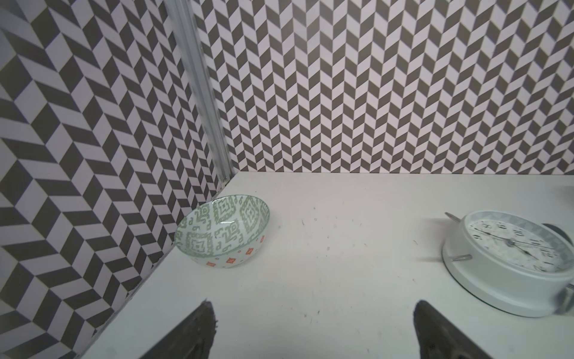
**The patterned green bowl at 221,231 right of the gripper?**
no

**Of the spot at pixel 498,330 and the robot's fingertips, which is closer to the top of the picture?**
the robot's fingertips

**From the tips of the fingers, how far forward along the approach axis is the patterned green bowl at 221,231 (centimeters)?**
19.9 centimeters

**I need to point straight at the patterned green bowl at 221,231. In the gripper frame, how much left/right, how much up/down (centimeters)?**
12.2 centimeters left, 12.1 centimeters down

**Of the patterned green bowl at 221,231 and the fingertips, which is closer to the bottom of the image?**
the fingertips

